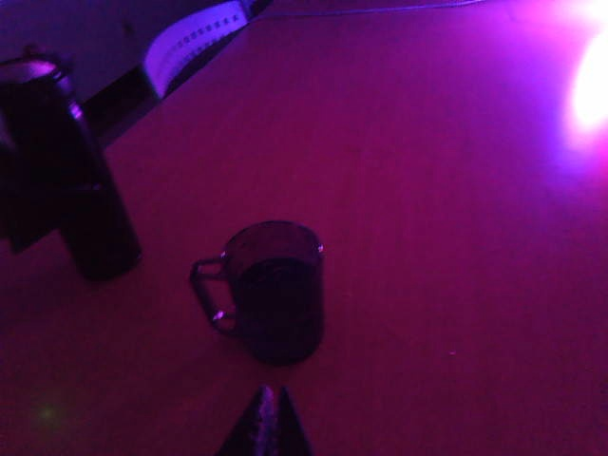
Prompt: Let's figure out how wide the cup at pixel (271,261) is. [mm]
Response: 105 millimeters

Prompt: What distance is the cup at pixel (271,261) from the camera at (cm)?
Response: 37.5 centimeters

